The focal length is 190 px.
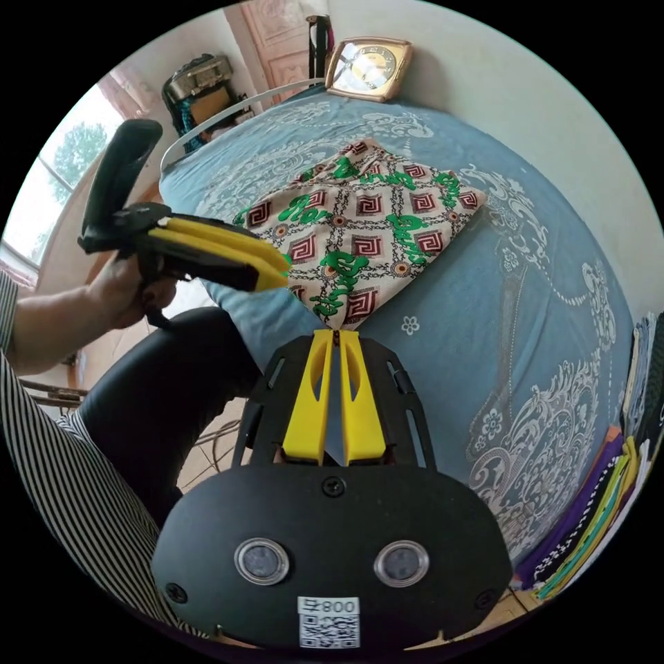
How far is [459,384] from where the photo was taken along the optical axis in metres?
0.249

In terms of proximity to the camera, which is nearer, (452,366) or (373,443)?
(373,443)

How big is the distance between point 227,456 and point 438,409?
1218 millimetres

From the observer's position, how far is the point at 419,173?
1.022 ft

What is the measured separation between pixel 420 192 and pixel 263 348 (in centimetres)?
43.0

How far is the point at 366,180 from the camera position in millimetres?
323

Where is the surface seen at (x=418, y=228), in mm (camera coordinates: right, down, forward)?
(153, -197, 297)

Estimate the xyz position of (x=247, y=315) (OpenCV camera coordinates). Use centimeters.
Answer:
(-15.2, -4.0, 31.7)

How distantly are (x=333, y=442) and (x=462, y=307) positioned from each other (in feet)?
0.951

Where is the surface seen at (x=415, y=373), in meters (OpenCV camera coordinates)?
(0.117, 0.051, 0.263)

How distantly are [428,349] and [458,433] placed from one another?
0.139 m

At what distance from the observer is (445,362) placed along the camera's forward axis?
259mm

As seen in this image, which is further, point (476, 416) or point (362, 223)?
point (362, 223)

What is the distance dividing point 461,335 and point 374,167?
0.392m

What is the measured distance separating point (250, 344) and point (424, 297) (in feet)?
0.977

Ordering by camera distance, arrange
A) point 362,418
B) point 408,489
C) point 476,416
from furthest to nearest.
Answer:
point 476,416 > point 362,418 > point 408,489

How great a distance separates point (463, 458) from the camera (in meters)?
0.224

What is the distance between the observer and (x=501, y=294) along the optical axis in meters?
0.262

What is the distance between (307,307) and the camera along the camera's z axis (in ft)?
0.957

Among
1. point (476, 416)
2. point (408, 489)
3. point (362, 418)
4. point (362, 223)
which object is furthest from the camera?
point (362, 223)

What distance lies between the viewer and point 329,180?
334mm

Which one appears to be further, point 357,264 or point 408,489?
point 357,264

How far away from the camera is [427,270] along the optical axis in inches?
11.46
